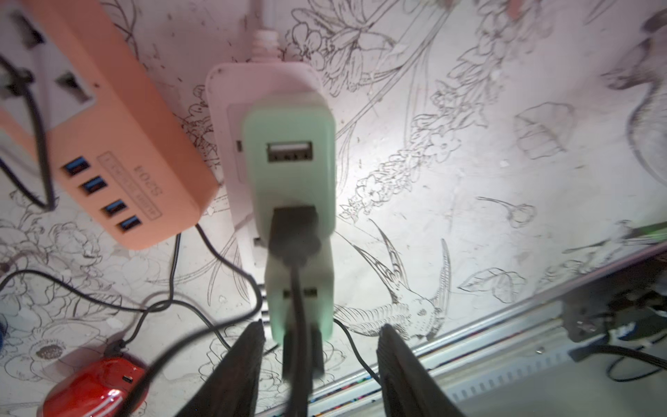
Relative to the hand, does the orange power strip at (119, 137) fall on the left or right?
left
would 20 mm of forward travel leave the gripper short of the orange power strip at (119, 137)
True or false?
true
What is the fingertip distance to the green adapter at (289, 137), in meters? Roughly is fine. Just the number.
0.08
